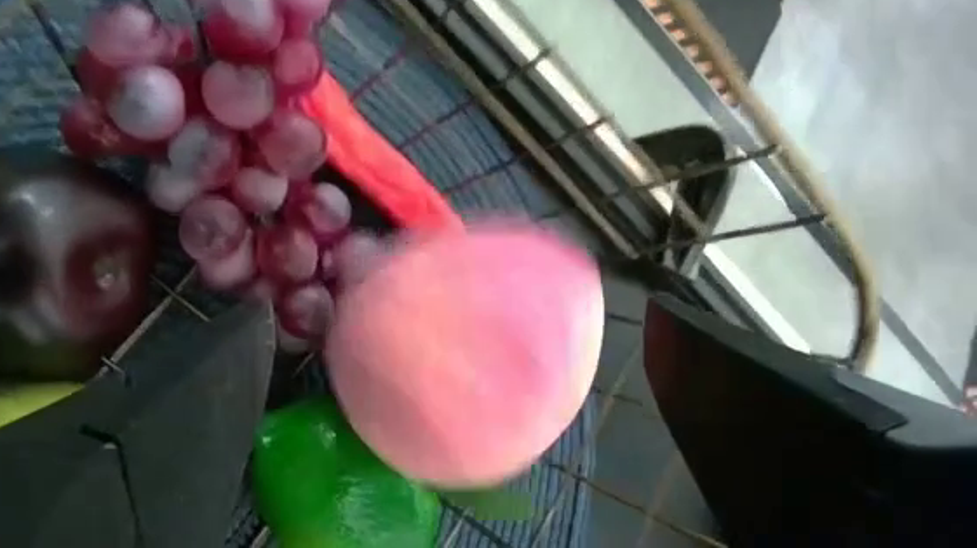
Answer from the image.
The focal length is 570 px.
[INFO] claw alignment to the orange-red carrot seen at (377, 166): 2.4 centimetres left and 0.7 centimetres up
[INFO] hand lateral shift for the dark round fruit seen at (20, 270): 10.1 centimetres left
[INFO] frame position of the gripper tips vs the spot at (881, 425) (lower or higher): higher
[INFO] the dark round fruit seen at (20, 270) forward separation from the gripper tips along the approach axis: 2.1 centimetres
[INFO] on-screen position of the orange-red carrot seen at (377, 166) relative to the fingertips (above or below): above
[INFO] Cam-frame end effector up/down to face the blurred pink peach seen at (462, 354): down
